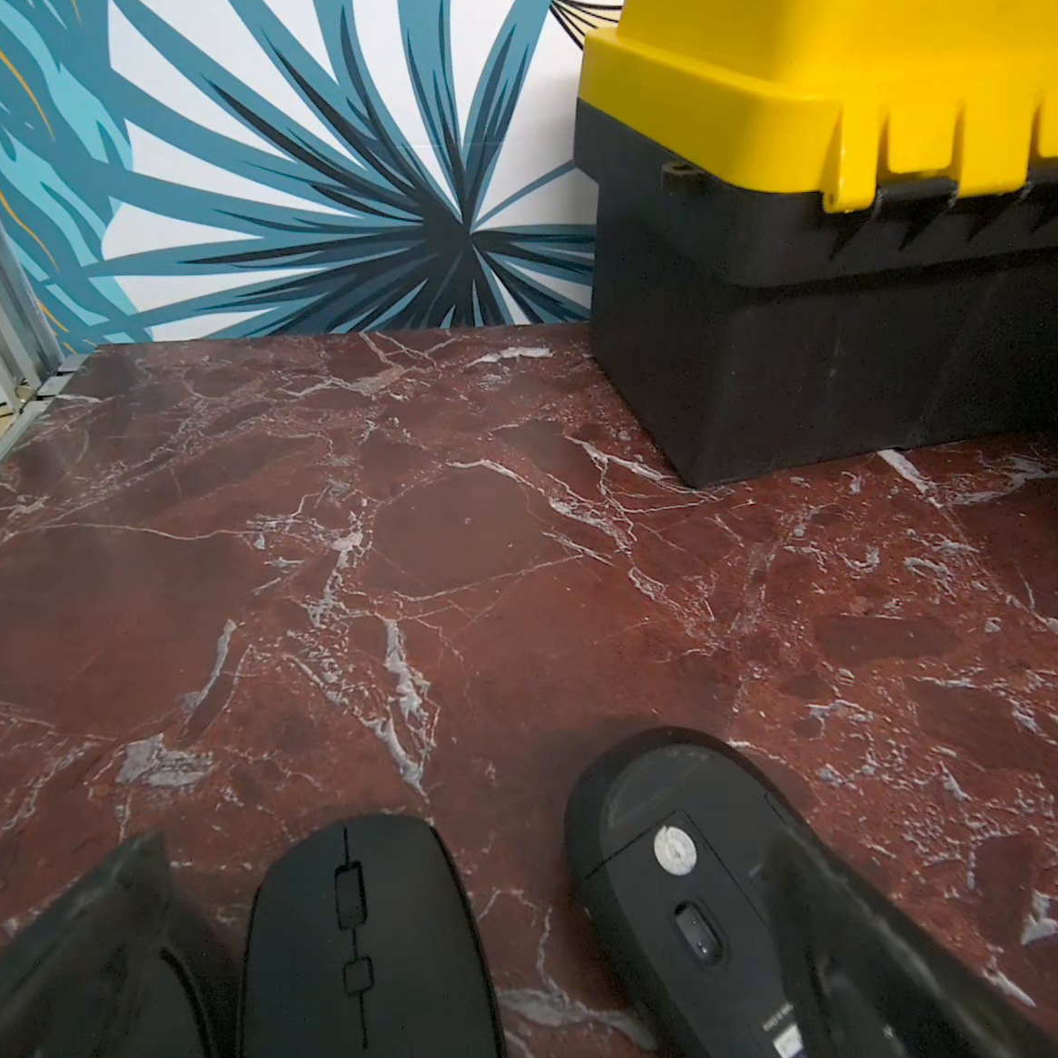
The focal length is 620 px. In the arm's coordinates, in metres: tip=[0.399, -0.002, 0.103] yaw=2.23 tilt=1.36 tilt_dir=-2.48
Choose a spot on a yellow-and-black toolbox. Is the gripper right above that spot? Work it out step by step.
Yellow-and-black toolbox: at (919, 152)
Spot straight below the gripper: (467, 994)
Error right in the image ≈ 0.137 m
Error up in the image ≈ 0.165 m
Image right, in the arm's axes = (cos(yaw), sin(yaw)) = (cos(2.23), sin(2.23)) = (-0.612, 0.790)
Image up, in the arm's axes = (-sin(yaw), cos(yaw)) = (-0.790, -0.612)
Move = error right × image right + error up × image up = 0.137 × (-0.612, 0.790) + 0.165 × (-0.790, -0.612) = (-0.214, 0.007) m
Goal = tip + move = (0.399, -0.002) + (-0.214, 0.007) = (0.185, 0.005) m
Length of the move = √((-0.214)² + 0.007²) = 0.214 m
Lined up (within 0.02 m)? 0.214 ≥ 0.02, so no
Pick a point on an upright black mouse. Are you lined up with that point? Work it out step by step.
Upright black mouse: at (366, 932)
Spot straight below the gripper: (467, 994)
Error right in the image ≈ -0.024 m
Error up in the image ≈ 0.013 m
Image right, in the arm's axes = (cos(yaw), sin(yaw)) = (cos(2.23), sin(2.23)) = (-0.612, 0.790)
Image up, in the arm's axes = (-sin(yaw), cos(yaw)) = (-0.790, -0.612)
Move = error right × image right + error up × image up = -0.024 × (-0.612, 0.790) + 0.013 × (-0.790, -0.612) = (0.004, -0.027) m
Goal = tip + move = (0.399, -0.002) + (0.004, -0.027) = (0.403, -0.029) m
Length of the move = √(0.004² + (-0.027)²) = 0.027 m
Lined up (within 0.02 m)? 0.027 ≥ 0.02, so no
